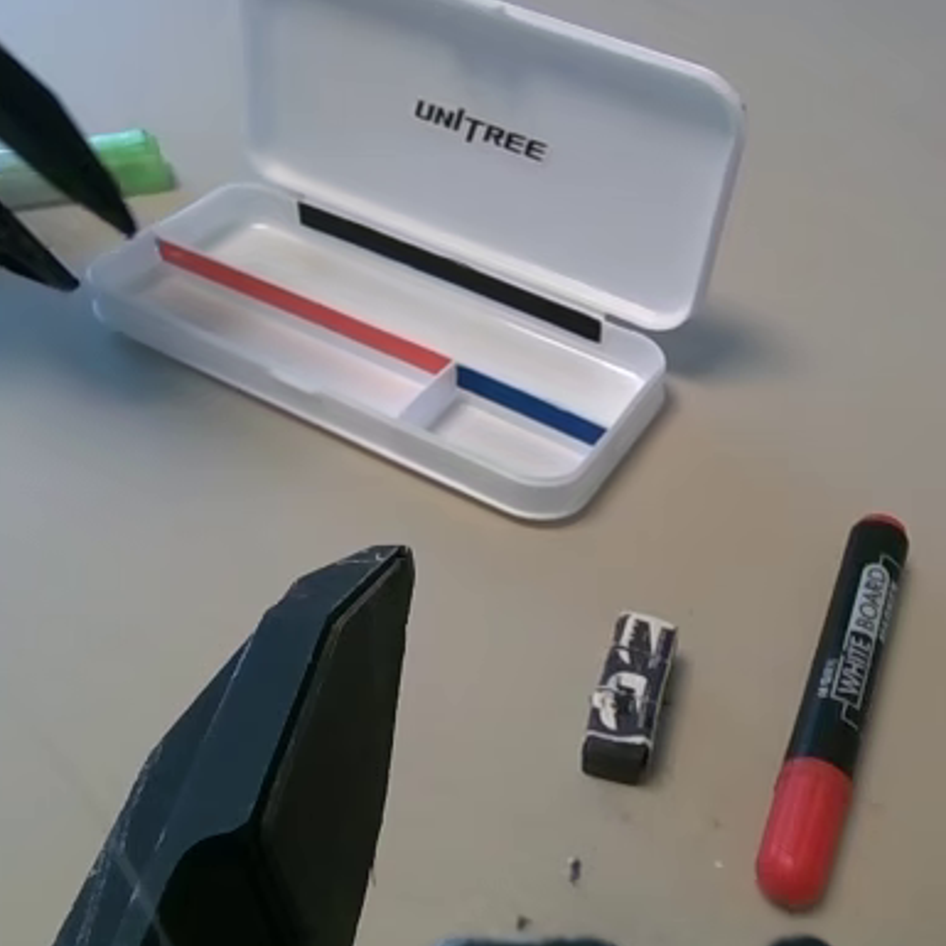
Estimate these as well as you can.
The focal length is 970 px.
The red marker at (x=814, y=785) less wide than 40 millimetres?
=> Yes.
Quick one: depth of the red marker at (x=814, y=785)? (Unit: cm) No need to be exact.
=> It's roughly 23 centimetres from the lens.
